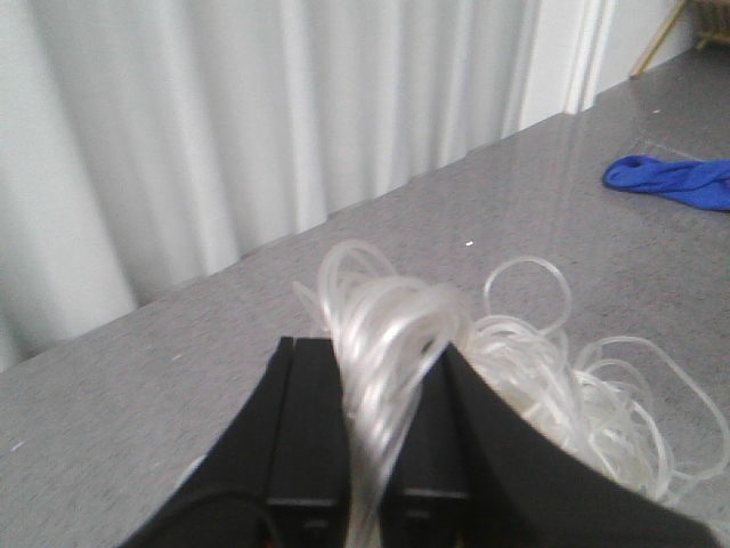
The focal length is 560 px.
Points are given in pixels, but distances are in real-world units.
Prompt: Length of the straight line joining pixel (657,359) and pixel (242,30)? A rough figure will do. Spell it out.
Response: Fifty-three centimetres

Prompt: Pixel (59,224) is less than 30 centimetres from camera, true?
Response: No

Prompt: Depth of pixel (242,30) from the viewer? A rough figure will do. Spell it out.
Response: Fifty-eight centimetres

